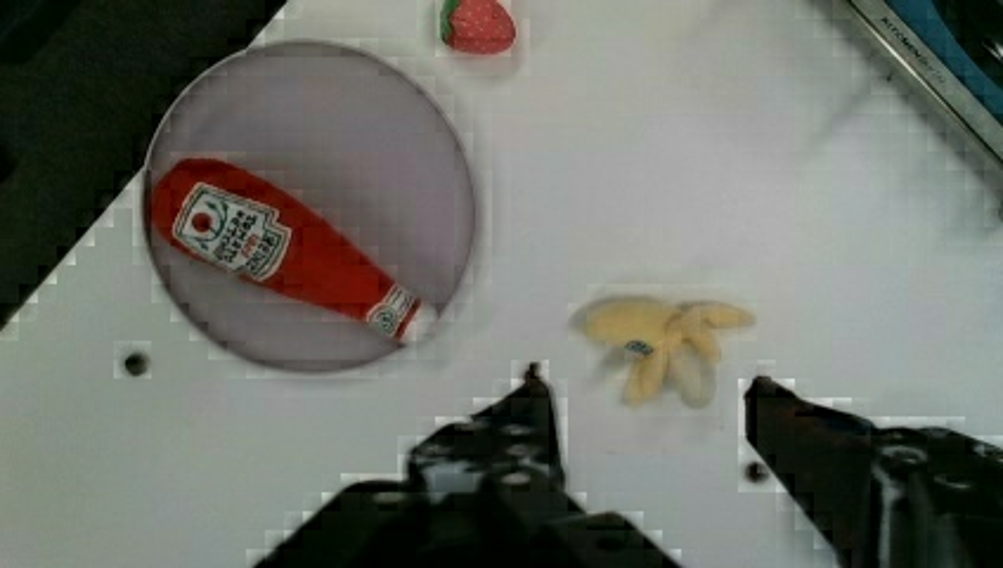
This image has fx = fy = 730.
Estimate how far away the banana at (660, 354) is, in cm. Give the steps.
Real span ≈ 7.5 cm
Opposite edges: (657, 395), (665, 301)
Apparent span = √((665 - 657)² + (395 - 301)²) = 94 px
Distance from the camera = focal length · real span / apparent span = 730 · 7.5 / 94 = 58.2 cm
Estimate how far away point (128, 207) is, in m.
0.568
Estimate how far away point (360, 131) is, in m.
0.549
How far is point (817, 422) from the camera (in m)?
0.148
